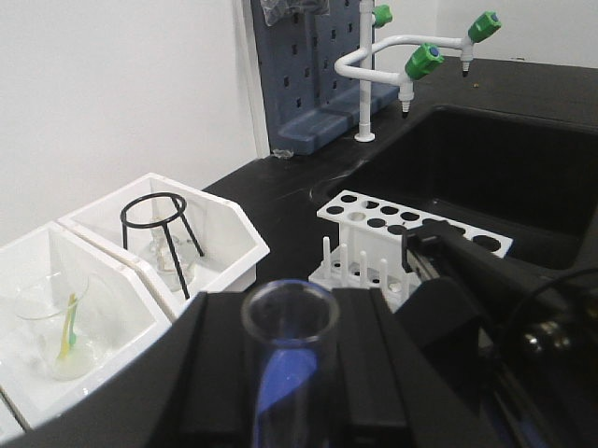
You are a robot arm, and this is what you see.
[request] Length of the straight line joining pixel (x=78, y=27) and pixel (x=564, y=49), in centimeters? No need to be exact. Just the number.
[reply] 127
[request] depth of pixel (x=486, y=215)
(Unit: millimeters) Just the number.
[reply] 1067
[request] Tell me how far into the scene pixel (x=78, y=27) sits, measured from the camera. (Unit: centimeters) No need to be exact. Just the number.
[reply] 63
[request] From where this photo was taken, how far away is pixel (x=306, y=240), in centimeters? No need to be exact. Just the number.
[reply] 71
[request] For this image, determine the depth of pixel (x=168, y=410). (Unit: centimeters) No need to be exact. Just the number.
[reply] 7
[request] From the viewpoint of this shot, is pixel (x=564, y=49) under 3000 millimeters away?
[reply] Yes
